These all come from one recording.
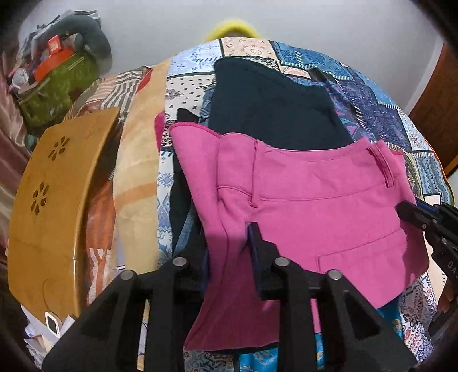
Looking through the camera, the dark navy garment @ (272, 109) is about 18.0 cm away.
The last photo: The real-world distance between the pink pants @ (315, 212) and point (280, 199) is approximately 3.2 cm.
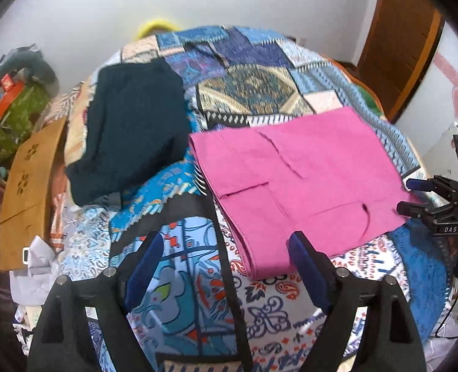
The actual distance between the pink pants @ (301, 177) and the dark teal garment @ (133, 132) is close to 26.9 cm.
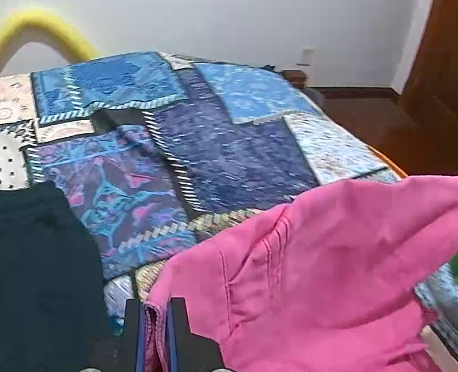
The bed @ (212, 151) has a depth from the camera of 53.0 cm.
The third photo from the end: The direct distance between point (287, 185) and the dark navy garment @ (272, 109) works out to 9.5 cm.
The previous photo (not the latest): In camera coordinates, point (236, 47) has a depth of 48.2 cm.
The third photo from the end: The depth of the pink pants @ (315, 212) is 13.0 cm.
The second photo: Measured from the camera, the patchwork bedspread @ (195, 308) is 11.3 cm away.
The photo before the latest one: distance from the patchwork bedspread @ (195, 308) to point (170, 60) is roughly 61.4 cm
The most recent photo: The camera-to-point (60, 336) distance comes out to 24.4 cm.
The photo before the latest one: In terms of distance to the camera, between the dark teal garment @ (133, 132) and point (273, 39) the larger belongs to point (273, 39).
